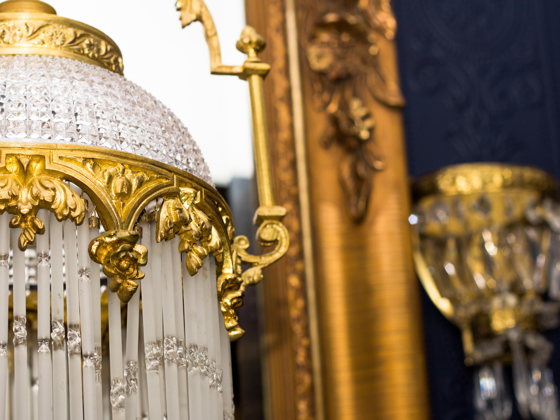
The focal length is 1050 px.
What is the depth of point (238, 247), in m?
0.84
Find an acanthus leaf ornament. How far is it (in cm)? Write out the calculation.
Location: (349, 87)
Edges: (351, 8), (355, 220)
Size in the image = √((355 − 351)² + (220 − 8)²) = 212 px
True size ≈ 21.8 cm
Depth = focal length × true size ÷ size in the image = 1050 × 21.8 ÷ 212 = 108.0 cm
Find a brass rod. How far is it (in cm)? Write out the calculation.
Location: (261, 141)
Edges: (254, 74), (267, 205)
Size in the image = √((267 − 254)² + (205 − 74)²) = 132 px
True size ≈ 11.0 cm
Depth = focal length × true size ÷ size in the image = 1050 × 11.0 ÷ 132 = 87.5 cm
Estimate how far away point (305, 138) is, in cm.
106.9
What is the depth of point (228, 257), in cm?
81.3
